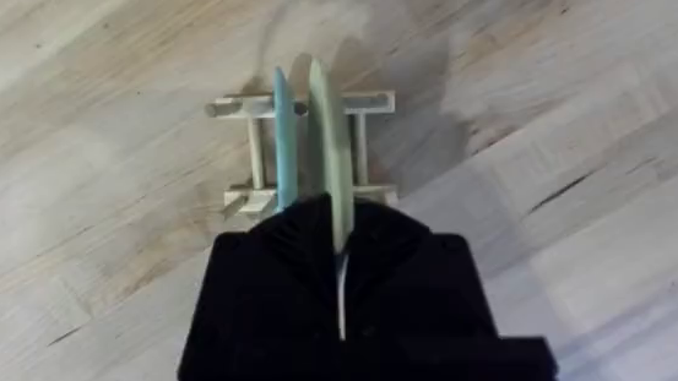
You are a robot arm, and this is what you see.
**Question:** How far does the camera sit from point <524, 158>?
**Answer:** The camera is 33.4 cm from point <524, 158>.

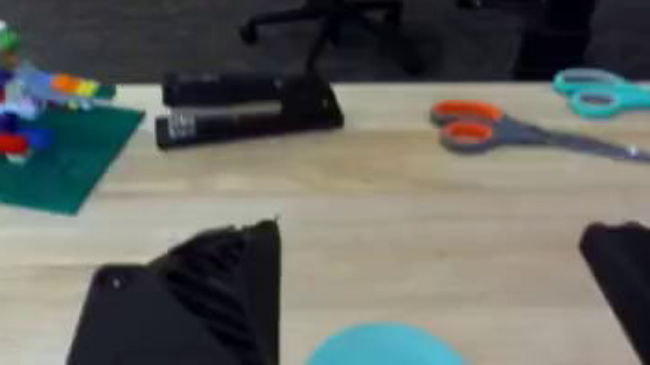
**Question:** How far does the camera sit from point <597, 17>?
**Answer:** The camera is 291.9 cm from point <597, 17>.

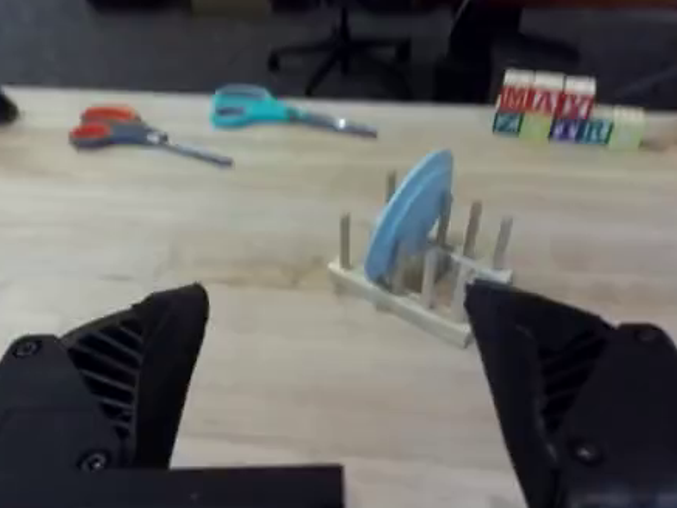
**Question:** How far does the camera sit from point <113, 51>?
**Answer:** The camera is 286.4 cm from point <113, 51>.

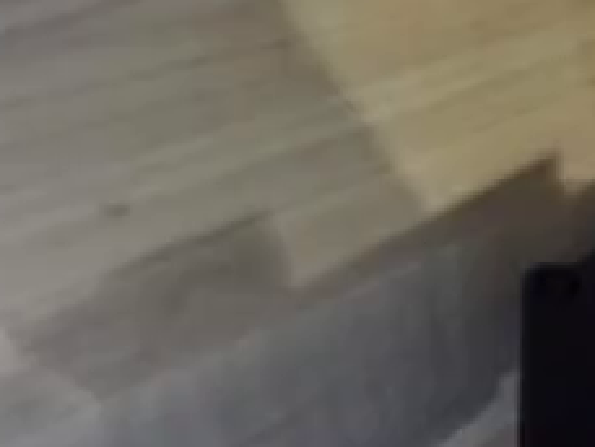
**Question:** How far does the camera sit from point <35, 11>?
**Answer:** The camera is 10.5 cm from point <35, 11>.

